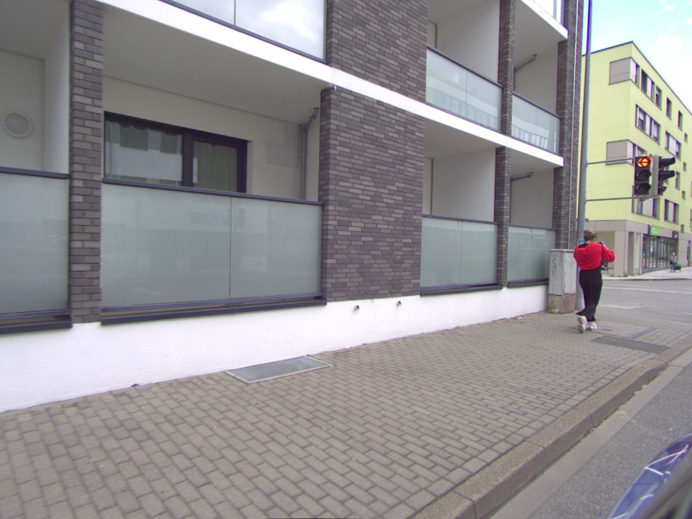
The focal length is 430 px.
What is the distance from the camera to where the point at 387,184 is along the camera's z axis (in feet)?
20.3

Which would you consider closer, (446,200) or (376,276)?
(376,276)

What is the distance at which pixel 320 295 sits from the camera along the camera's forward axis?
557 centimetres

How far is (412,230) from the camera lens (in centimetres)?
663

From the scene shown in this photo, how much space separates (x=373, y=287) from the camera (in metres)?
6.05

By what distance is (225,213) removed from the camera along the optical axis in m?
4.56

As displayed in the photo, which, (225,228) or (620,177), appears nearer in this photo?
(225,228)

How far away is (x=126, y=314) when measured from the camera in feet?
12.7

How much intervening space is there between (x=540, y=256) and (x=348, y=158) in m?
6.34

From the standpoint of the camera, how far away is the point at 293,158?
23.4ft

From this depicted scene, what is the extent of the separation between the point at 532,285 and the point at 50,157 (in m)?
21.3

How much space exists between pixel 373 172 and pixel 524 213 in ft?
24.7

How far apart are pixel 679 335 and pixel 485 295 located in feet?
10.3

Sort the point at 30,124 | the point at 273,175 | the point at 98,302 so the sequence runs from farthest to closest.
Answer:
1. the point at 273,175
2. the point at 30,124
3. the point at 98,302

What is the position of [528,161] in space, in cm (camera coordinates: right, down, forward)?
(426, -222, 1043)

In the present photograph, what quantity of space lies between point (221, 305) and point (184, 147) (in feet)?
8.87

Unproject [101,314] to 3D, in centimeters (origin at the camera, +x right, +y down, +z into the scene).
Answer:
(-222, 48, 374)

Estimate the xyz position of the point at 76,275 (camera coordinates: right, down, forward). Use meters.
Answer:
(-2.30, 0.13, 3.50)

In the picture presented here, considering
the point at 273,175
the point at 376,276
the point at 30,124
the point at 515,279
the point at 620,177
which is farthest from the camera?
the point at 620,177

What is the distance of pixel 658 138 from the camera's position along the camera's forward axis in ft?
121

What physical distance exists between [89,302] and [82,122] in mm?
1484

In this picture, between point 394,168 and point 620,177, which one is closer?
point 394,168

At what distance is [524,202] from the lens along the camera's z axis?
1203 centimetres
